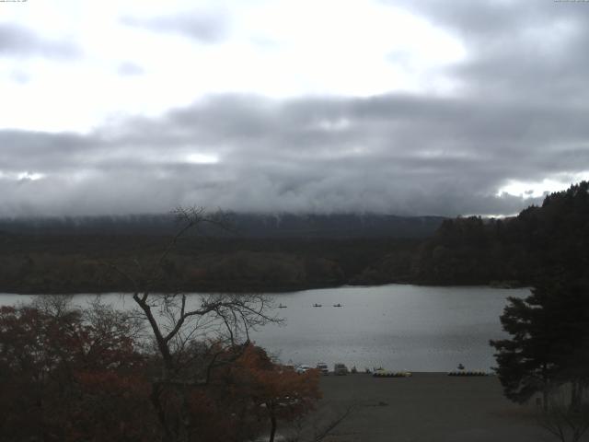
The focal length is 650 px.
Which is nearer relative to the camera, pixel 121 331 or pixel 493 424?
pixel 121 331

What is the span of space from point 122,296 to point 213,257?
2730 inches

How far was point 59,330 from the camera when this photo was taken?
1282cm

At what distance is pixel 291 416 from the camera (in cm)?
1441

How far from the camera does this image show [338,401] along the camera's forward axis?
25.5 metres

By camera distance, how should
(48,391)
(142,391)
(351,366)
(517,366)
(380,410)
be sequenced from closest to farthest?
(142,391) → (48,391) → (517,366) → (380,410) → (351,366)

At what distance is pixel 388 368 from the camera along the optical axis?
34969 mm

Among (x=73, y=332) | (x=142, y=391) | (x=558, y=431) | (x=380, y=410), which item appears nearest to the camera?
(x=142, y=391)

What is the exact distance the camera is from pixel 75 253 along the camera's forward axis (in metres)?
76.5

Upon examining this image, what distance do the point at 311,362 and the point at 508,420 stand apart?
1715 centimetres

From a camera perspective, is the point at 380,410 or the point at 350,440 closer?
the point at 350,440

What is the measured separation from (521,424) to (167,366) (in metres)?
16.0

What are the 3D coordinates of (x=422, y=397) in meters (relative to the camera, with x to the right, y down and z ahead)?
(5.07, 6.96, 25.86)

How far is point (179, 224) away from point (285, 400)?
322 inches

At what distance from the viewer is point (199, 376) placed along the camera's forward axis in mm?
7691

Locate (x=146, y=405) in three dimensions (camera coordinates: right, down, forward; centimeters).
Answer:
(-204, 255, 905)

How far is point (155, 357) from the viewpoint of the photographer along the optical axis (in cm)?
1002

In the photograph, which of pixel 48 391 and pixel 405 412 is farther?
pixel 405 412

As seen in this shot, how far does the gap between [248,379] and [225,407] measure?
1569 millimetres

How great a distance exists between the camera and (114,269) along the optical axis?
6.95 metres

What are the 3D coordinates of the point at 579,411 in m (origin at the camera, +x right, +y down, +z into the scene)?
(7.59, 5.07, 17.45)

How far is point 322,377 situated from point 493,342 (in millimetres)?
11546

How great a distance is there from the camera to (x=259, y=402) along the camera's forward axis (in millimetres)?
13469
